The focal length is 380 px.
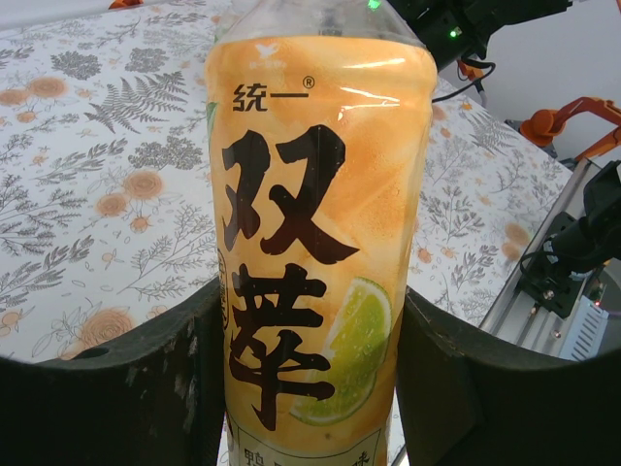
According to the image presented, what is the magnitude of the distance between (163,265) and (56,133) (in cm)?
21.5

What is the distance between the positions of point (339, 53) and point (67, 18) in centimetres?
66.8

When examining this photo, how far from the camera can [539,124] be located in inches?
29.59

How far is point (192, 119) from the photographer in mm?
506

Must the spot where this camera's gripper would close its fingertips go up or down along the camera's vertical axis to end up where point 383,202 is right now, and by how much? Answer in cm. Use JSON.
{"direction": "up", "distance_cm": 2.6}

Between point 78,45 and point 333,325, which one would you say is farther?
point 78,45

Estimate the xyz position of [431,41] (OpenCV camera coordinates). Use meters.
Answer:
(0.118, -0.183, 0.359)

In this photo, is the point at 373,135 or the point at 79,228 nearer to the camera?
the point at 373,135

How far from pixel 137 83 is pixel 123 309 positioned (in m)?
0.330

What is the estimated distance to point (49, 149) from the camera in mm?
421

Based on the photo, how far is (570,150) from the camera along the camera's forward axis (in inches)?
29.24

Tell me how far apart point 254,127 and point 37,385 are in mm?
59

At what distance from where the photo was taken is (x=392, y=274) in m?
0.095

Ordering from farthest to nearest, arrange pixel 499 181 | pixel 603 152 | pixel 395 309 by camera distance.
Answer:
pixel 603 152 > pixel 499 181 > pixel 395 309

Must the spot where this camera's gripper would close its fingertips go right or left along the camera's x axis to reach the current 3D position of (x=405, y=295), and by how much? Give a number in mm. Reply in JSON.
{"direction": "right", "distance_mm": 27}

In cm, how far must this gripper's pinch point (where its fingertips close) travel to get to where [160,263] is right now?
27.5

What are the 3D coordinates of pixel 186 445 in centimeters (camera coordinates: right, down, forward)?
(-2.8, 4.9, 8.8)

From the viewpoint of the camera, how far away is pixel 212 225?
16.61 inches

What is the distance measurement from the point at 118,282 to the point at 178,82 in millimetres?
321

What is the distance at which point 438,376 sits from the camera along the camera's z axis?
0.261 feet

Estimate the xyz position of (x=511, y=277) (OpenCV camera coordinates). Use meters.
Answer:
(0.271, 0.057, 0.499)

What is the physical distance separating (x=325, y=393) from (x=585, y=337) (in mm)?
520

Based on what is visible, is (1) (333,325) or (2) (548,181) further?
(2) (548,181)

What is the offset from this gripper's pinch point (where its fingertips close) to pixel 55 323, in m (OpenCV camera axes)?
(-0.218, 0.059, 0.175)

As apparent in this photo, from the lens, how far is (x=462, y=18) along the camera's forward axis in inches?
13.34

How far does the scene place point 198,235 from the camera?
41.0cm

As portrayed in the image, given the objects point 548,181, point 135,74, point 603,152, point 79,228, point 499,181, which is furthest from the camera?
point 603,152
